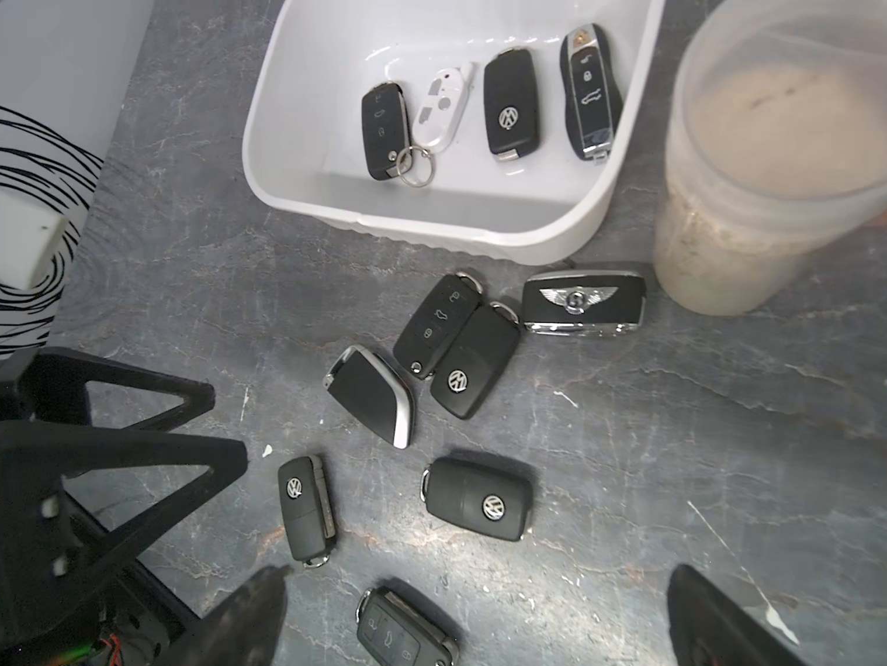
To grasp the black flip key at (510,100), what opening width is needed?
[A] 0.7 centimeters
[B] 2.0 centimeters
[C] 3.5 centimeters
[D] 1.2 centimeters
C
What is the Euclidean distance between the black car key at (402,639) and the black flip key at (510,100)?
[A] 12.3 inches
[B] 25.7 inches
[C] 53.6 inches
A
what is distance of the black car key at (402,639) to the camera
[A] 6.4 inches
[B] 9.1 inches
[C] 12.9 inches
B
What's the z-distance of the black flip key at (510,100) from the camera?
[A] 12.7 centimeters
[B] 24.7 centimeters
B
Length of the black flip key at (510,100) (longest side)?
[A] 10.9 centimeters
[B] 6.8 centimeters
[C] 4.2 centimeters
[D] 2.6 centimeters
B
